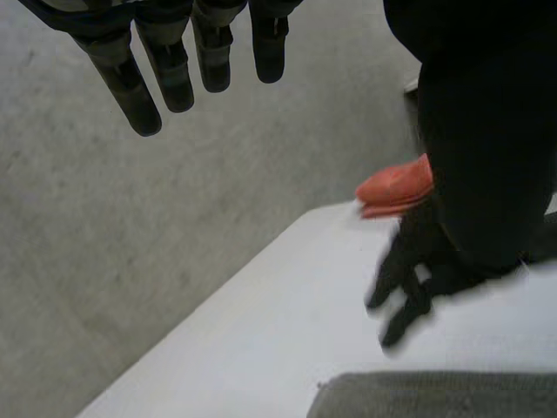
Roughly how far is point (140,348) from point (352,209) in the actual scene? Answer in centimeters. 55.8 cm
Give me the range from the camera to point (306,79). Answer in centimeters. 114.3 cm
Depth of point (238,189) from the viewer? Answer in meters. 0.880 m
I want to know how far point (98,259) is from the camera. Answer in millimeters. 631 mm
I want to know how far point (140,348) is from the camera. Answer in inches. 25.9 in
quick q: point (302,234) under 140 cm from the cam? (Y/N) Y
